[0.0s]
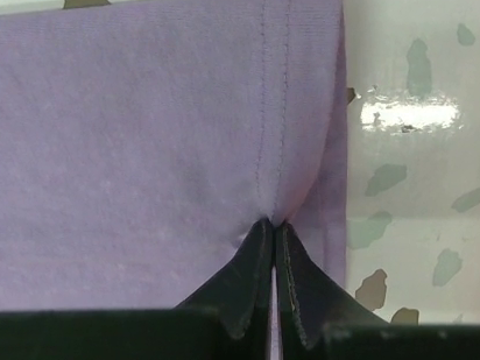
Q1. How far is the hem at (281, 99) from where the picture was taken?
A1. 5.5 in

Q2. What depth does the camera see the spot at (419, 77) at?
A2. 5.1 in

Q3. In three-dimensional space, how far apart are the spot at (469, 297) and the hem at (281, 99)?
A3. 4.2 in

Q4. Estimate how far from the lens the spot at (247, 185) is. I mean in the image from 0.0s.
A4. 6.2 in

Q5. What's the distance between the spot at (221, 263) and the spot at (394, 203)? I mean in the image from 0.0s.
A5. 2.7 in

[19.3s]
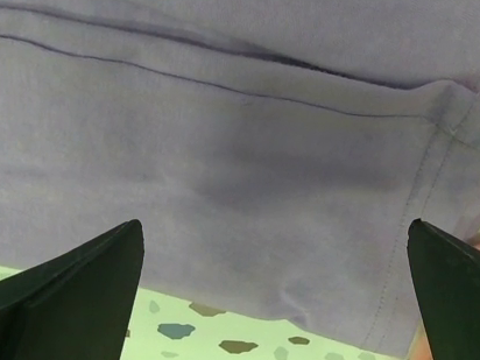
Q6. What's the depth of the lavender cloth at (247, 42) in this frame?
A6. 5.8 in

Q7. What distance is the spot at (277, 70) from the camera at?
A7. 5.9 in

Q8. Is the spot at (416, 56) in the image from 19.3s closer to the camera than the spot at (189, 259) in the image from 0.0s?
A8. Yep

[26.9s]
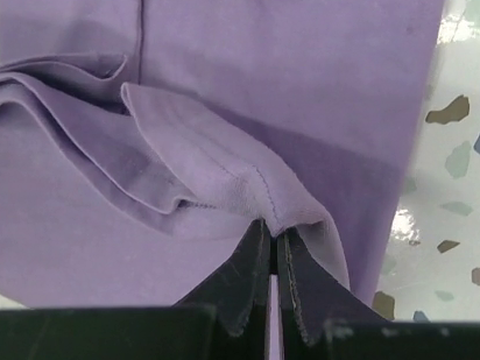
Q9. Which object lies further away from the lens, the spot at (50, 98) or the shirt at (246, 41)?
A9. The shirt at (246, 41)

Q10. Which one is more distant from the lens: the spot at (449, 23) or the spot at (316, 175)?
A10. The spot at (316, 175)

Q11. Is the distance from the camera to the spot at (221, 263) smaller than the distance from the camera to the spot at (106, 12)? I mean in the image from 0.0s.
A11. Nope

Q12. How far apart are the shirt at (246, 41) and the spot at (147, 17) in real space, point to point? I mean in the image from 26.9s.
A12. 2.3 in

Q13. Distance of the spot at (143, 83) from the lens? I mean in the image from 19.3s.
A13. 6.2 in

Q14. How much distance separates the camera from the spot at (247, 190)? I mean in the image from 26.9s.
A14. 5.6 in

